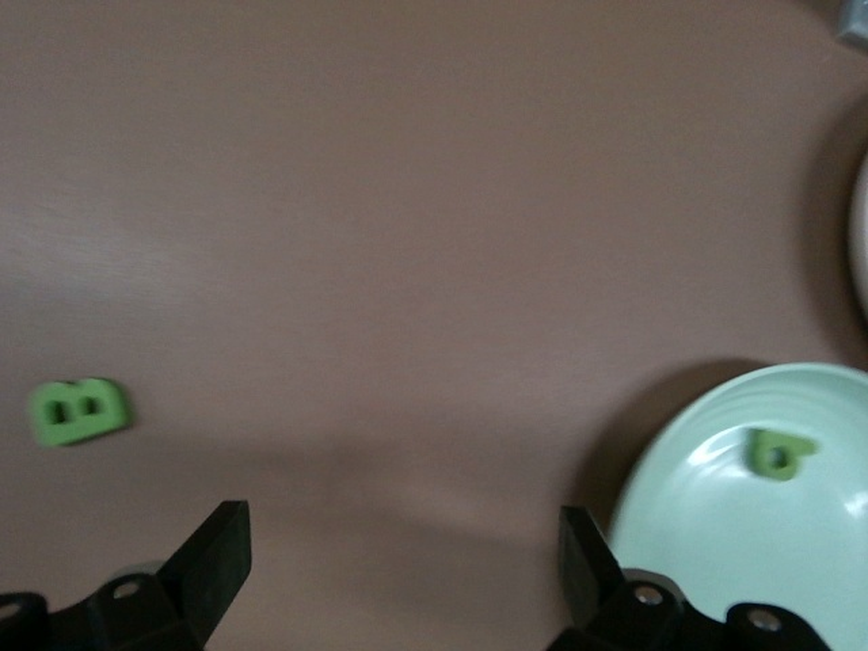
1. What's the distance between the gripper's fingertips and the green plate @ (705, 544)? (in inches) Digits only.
6.9
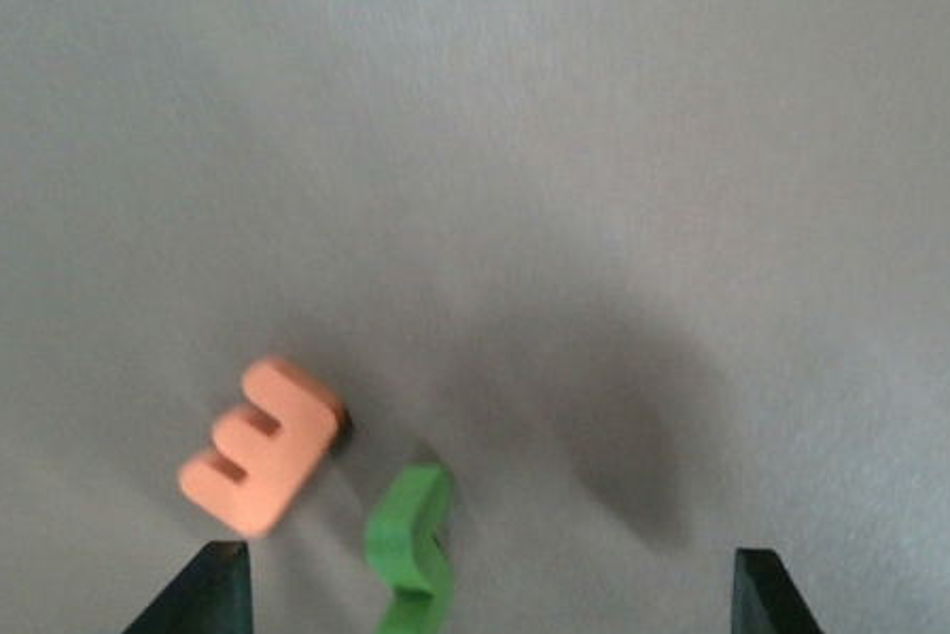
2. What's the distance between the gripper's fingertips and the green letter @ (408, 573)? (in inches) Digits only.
1.1
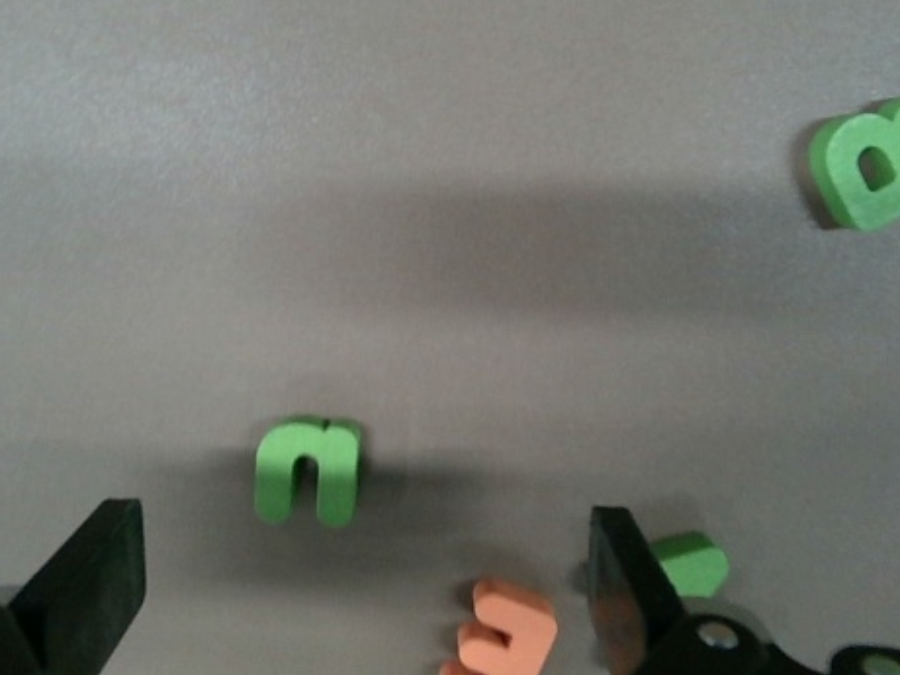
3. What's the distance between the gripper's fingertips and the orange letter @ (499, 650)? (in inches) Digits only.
1.9
